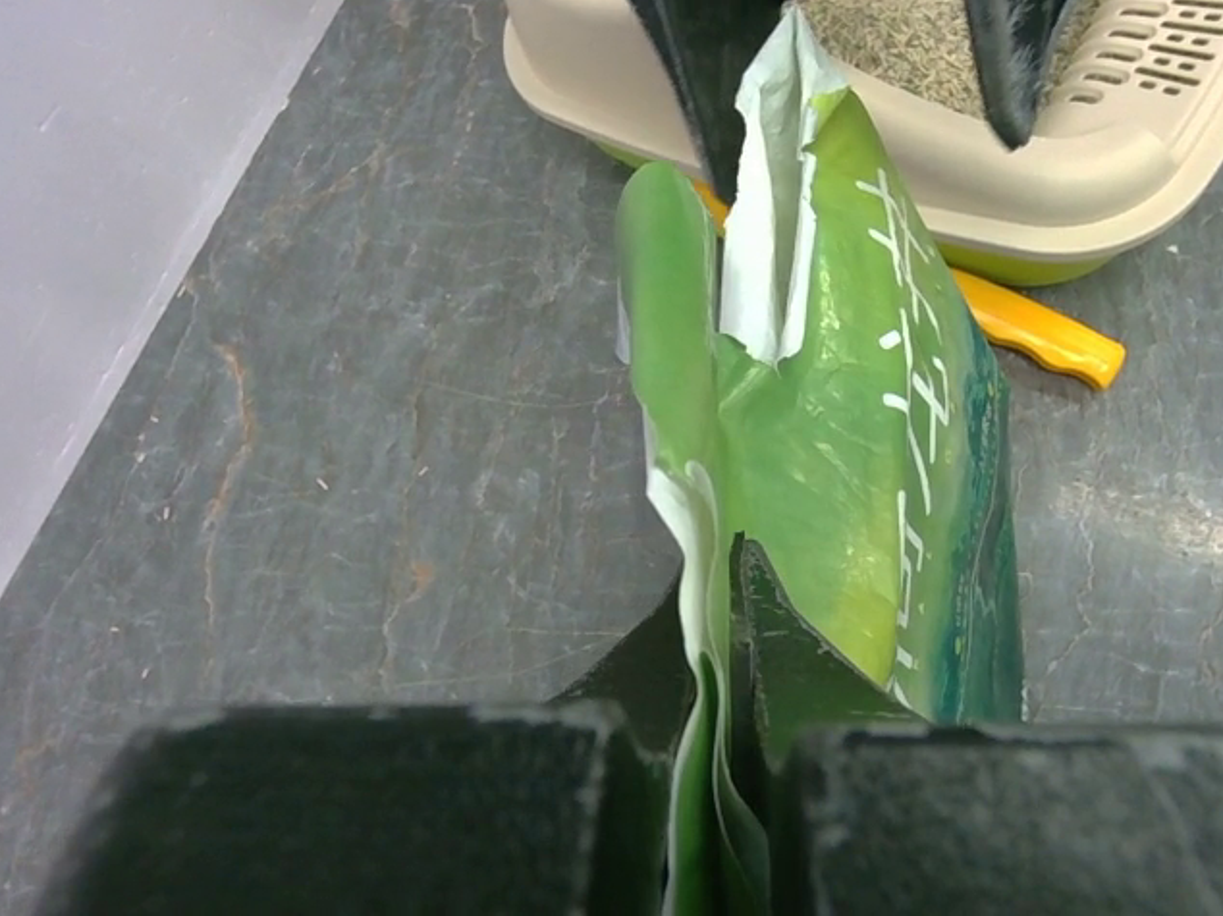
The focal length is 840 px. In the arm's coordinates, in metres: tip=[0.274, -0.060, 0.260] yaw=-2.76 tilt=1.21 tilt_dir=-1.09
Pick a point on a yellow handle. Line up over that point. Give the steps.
Yellow handle: pixel (1069, 348)
Spot straight below the gripper: (879, 663)
Offset right in the image ≈ 0.097 m
Offset up in the image ≈ 0.136 m
Image right, in the arm's axes = (cos(yaw), sin(yaw)) = (cos(-2.76), sin(-2.76)) = (-0.928, -0.372)
Image up, in the arm's axes = (-sin(yaw), cos(yaw)) = (0.372, -0.928)
Move = offset right × image right + offset up × image up = 0.097 × (-0.928, -0.372) + 0.136 × (0.372, -0.928) = (-0.039, -0.162) m
Goal = tip + move = (0.274, -0.060) + (-0.039, -0.162) = (0.235, -0.222) m
Distance to move = √((-0.039)² + (-0.162)²) = 0.167 m
Lined up before the move (within 0.02 m)? 0.167 ≥ 0.02, so no
